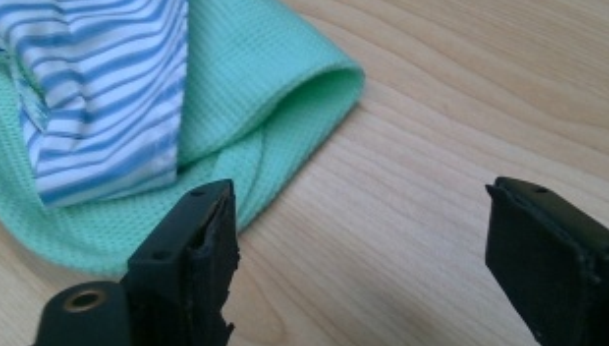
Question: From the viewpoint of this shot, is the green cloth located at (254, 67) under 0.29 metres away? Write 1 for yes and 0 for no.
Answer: 1

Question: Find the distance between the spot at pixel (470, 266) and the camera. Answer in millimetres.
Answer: 137 millimetres

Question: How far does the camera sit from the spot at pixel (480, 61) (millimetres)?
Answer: 174 millimetres

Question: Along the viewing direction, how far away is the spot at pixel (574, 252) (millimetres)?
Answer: 67 millimetres

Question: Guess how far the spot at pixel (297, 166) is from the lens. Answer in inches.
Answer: 6 inches

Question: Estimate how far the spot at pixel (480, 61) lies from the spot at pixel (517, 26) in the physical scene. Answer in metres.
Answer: 0.03 metres

